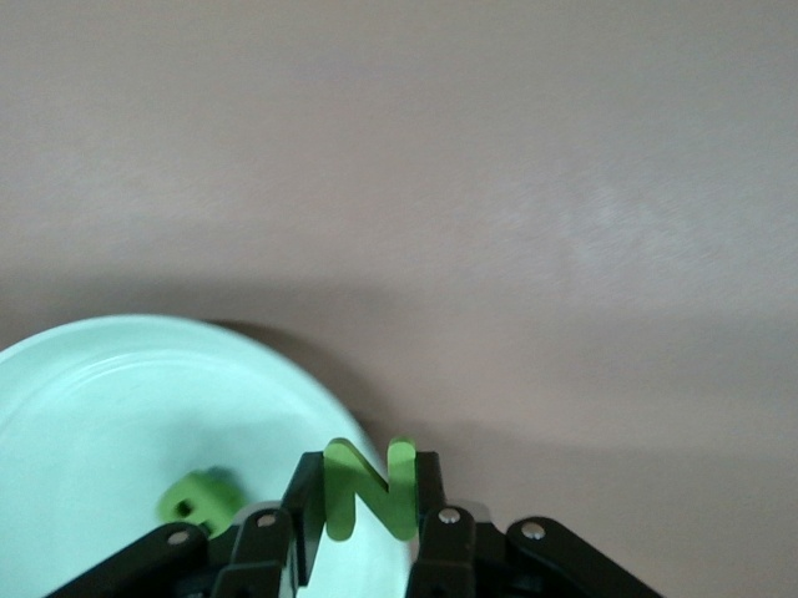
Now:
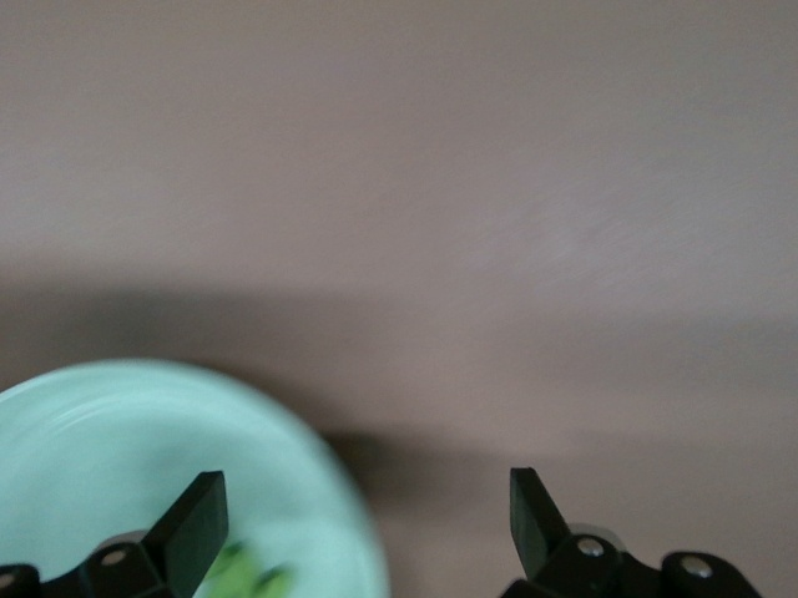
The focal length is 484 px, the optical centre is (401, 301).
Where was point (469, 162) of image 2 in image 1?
[468, 137]
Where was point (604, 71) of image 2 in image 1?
[616, 40]
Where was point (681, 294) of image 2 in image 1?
[695, 283]
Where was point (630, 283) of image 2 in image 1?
[639, 270]
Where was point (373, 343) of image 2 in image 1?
[363, 328]
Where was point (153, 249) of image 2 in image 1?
[135, 225]
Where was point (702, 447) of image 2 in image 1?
[714, 449]
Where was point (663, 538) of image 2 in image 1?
[669, 545]
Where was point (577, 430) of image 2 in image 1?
[579, 426]
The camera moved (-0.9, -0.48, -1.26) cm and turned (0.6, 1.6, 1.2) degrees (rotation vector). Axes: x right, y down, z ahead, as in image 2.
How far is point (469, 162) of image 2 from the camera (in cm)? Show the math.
Same point in image 1: (468, 137)
Lens distortion: small
Without the rotation = (468, 137) rotated by (-0.6, -1.6, -1.2) degrees = (451, 142)
Shift in y = 142 - 162 = -20 px
Pixels from centre = 142 - 301 = -159 px
Depth = (focal length * move down - pixels from centre * move ahead) / shift = (484 * (-0.48) - (-159) * (-1.26)) / (-20) = (-232.32 - 200.34) / (-20) = -432.66 / (-20) = 21.6 cm
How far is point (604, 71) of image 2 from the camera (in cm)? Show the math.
Same point in image 1: (616, 40)
Lens distortion: small
Without the rotation = (616, 40) rotated by (-0.6, -1.6, -1.2) degrees = (594, 45)
Shift in y = 45 - 71 = -26 px
Pixels from centre = 45 - 301 = -256 px
Depth = (focal length * move down - pixels from centre * move ahead) / shift = (484 * (-0.48) - (-256) * (-1.26)) / (-26) = (-232.32 - 322.56) / (-26) = -554.88 / (-26) = 21.3 cm
